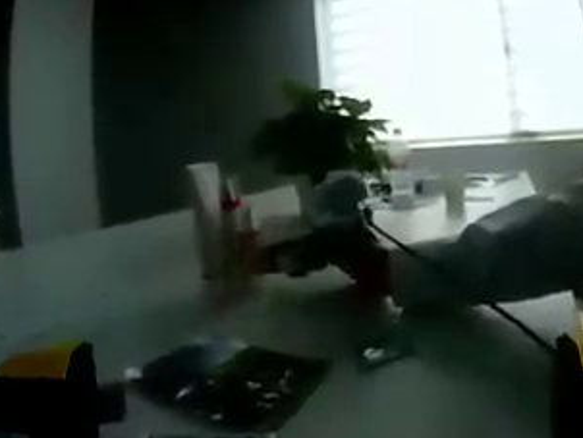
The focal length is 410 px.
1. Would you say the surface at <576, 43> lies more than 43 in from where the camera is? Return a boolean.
true
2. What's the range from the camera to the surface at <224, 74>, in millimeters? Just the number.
2781
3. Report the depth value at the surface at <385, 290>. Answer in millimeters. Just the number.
486
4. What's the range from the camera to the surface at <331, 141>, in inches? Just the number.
40.4
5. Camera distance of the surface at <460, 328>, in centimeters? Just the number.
39.5
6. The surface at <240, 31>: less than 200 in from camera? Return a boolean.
true
